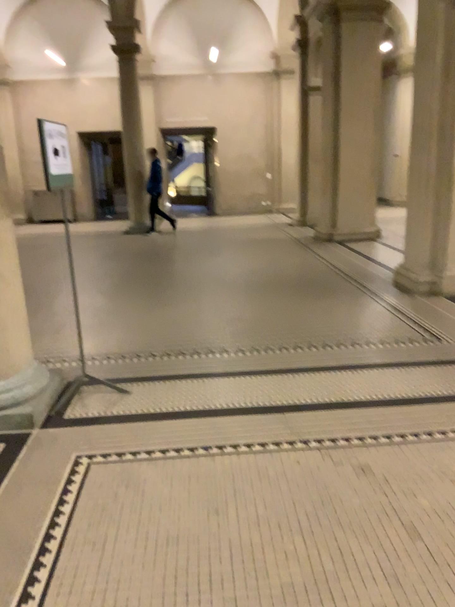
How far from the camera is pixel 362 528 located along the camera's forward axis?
2193 millimetres

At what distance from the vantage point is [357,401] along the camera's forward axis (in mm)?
3393

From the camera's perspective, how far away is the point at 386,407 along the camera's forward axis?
3.30 metres

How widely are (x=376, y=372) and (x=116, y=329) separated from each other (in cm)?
250

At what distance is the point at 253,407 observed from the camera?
3355 mm

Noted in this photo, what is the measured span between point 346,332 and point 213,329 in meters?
1.26

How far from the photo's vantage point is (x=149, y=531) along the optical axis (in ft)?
7.29

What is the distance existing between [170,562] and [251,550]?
33cm

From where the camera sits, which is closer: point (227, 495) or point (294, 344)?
point (227, 495)

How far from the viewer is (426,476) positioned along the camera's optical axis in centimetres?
255

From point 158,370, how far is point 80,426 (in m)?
1.00

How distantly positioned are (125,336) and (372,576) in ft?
10.8

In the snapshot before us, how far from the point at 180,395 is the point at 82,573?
1.64 metres

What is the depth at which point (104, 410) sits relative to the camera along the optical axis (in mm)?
3350

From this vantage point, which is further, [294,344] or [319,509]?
[294,344]

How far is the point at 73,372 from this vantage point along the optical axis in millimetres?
3988

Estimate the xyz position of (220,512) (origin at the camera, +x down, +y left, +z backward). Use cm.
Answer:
(99, 3, -233)

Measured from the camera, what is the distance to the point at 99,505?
2412mm

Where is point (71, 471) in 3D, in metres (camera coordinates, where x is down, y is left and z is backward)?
(0.93, 0.83, -2.69)

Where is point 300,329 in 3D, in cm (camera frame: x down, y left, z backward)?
(31, -72, -488)
